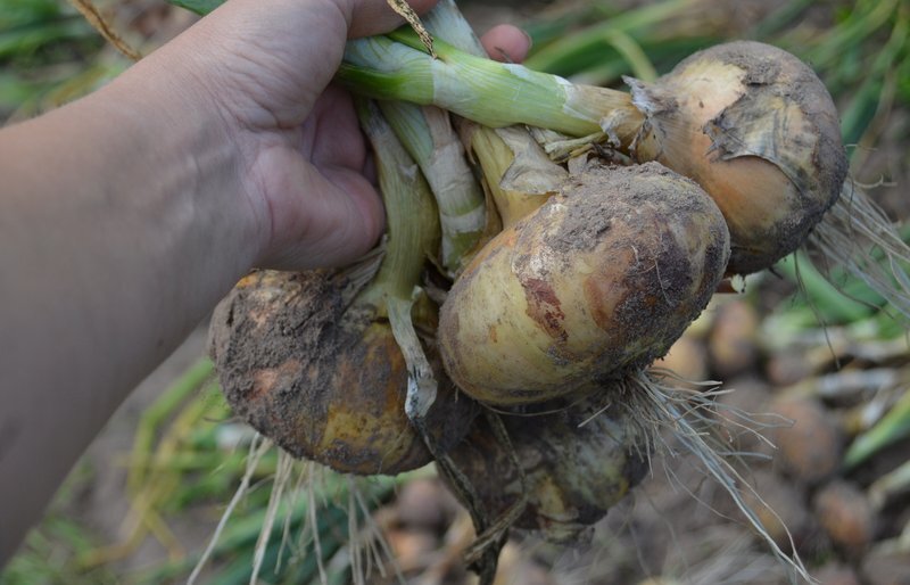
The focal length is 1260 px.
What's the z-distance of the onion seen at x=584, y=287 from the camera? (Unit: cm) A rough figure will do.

~32 centimeters

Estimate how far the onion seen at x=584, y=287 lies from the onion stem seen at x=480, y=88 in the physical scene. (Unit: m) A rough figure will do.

~0.08 meters

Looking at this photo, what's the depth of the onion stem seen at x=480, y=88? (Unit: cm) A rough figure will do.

~37 centimeters

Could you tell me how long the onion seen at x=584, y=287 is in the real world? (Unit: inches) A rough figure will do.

~3 inches

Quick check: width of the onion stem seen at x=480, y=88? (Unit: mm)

~18 millimeters

